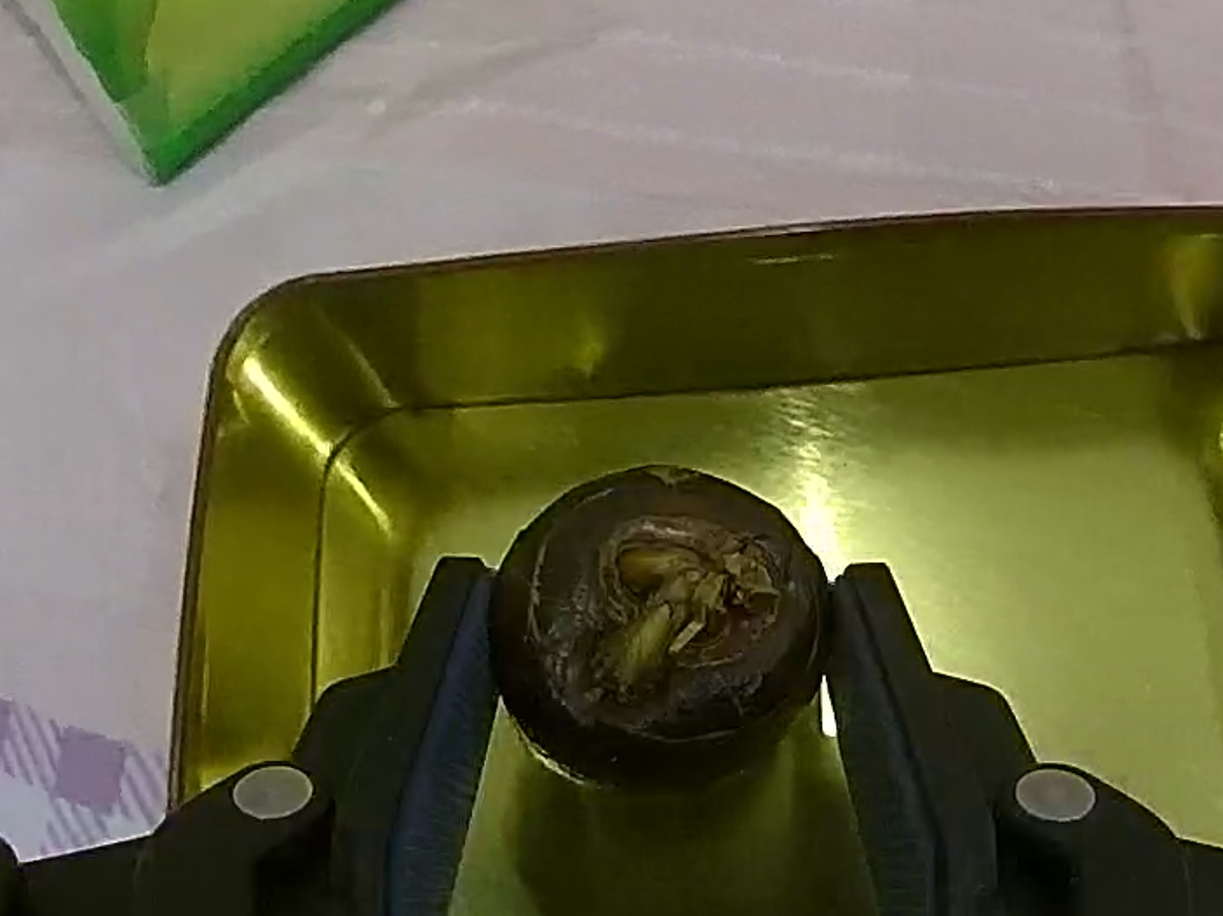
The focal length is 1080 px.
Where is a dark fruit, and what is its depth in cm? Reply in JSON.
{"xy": [657, 636], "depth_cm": 10.7}
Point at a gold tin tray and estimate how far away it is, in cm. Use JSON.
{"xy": [1180, 479], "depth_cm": 16.3}
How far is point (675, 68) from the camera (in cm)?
21.2
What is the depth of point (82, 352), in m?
0.19
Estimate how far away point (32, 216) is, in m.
0.21
